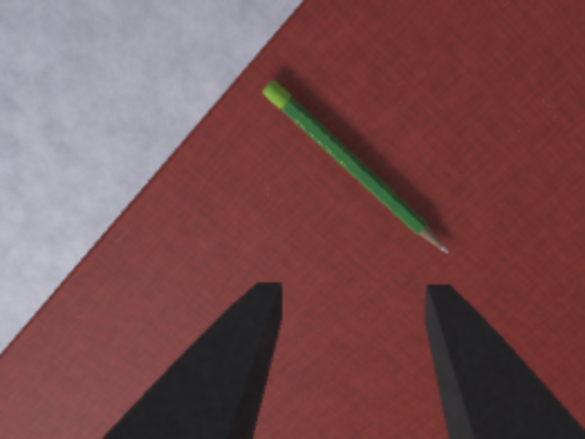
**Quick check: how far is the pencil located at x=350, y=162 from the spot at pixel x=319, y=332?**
94 millimeters

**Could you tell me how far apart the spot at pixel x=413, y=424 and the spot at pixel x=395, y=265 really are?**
98 millimeters

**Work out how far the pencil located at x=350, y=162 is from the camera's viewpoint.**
230 millimeters

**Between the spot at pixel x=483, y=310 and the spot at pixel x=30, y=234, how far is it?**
1261 millimeters

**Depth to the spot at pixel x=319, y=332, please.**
271 millimeters

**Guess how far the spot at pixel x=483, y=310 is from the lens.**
254 millimeters

